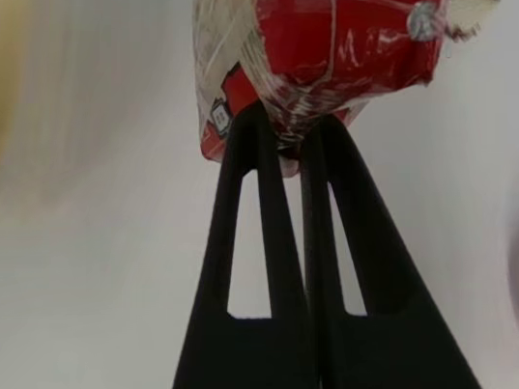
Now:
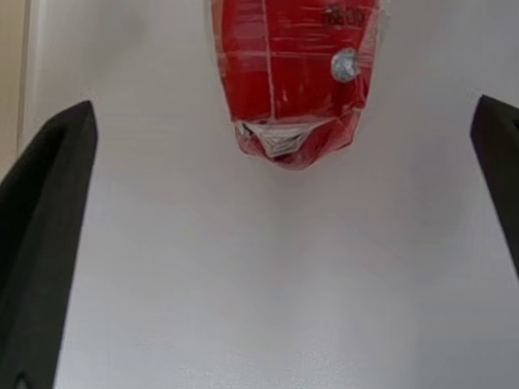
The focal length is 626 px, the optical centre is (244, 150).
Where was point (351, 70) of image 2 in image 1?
moved
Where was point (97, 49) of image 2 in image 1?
[108, 126]
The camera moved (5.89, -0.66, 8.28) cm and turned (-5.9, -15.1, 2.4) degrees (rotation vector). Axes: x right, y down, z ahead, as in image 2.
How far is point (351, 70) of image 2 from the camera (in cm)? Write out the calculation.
In image 1: it moved, so can't triangulate
Depth by eye: about 10.2 cm
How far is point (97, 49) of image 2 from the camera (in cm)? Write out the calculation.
In image 1: (108, 126)
Lens distortion: small
Without the rotation = (108, 126) rotated by (5.9, 15.1, -2.4) degrees = (273, 64)
Disparity in x = 273 - 97 = 176 px
Pixels from centre = 273 - 244 = 29 px
Depth = (focal length * move right - pixels from centre * move ahead) / disparity = (626 * 5.89 - 29 * 8.28) / 176 = (3687.14 - 240.12) / 176 = 3447.02 / 176 = 19.6 cm
